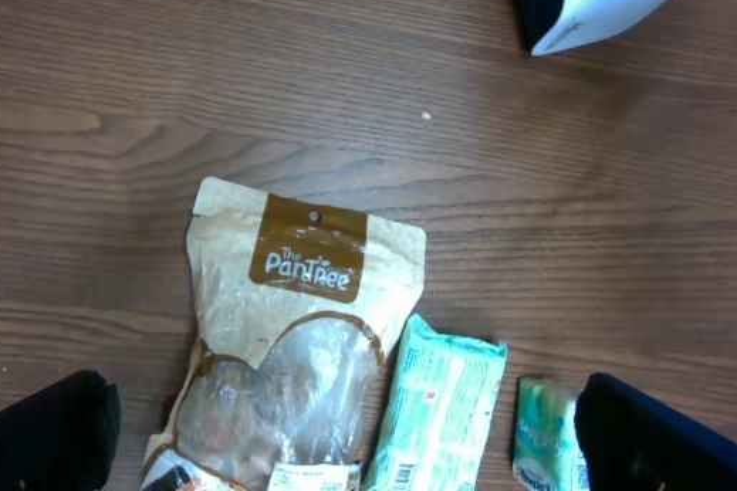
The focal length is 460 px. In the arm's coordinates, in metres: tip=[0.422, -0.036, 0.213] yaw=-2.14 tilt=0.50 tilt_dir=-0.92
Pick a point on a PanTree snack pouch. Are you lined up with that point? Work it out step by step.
PanTree snack pouch: pixel (310, 270)
Going straight down, the gripper lands at: (273, 295)
Error right in the image ≈ 0.023 m
Error up in the image ≈ 0.015 m
Image right, in the arm's axes = (cos(yaw), sin(yaw)) = (cos(-2.14), sin(-2.14)) = (-0.539, -0.842)
Image up, in the arm's axes = (-sin(yaw), cos(yaw)) = (0.842, -0.539)
Move = error right · image right + error up · image up = 0.023 · (-0.539, -0.842) + 0.015 · (0.842, -0.539) = (0.000, -0.027) m
Goal = tip + move = (0.422, -0.036) + (0.000, -0.027) = (0.422, -0.063) m
Length of the move = √(0.000² + (-0.027)²) = 0.027 m
Lined up (within 0.02 m)? 0.027 ≥ 0.02, so no
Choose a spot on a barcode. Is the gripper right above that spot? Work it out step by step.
Barcode: pixel (405, 469)
Going straight down, the gripper lands at: (273, 295)
Error right in the image ≈ 0.088 m
Error up in the image ≈ -0.117 m
Image right, in the arm's axes = (cos(yaw), sin(yaw)) = (cos(-2.14), sin(-2.14)) = (-0.539, -0.842)
Image up, in the arm's axes = (-sin(yaw), cos(yaw)) = (0.842, -0.539)
Move = error right · image right + error up · image up = 0.088 · (-0.539, -0.842) + (-0.117) · (0.842, -0.539) = (-0.146, -0.011) m
Goal = tip + move = (0.422, -0.036) + (-0.146, -0.011) = (0.276, -0.047) m
Length of the move = √((-0.146)² + (-0.011)²) = 0.146 m
Lined up (within 0.02 m)? 0.146 ≥ 0.02, so no
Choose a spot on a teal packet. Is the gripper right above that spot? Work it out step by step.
Teal packet: pixel (449, 372)
Going straight down, the gripper lands at: (273, 295)
Error right in the image ≈ 0.116 m
Error up in the image ≈ -0.053 m
Image right, in the arm's axes = (cos(yaw), sin(yaw)) = (cos(-2.14), sin(-2.14)) = (-0.539, -0.842)
Image up, in the arm's axes = (-sin(yaw), cos(yaw)) = (0.842, -0.539)
Move = error right · image right + error up · image up = 0.116 · (-0.539, -0.842) + (-0.053) · (0.842, -0.539) = (-0.107, -0.069) m
Goal = tip + move = (0.422, -0.036) + (-0.107, -0.069) = (0.315, -0.105) m
Length of the move = √((-0.107)² + (-0.069)²) = 0.127 m
Lined up (within 0.02 m)? 0.127 ≥ 0.02, so no
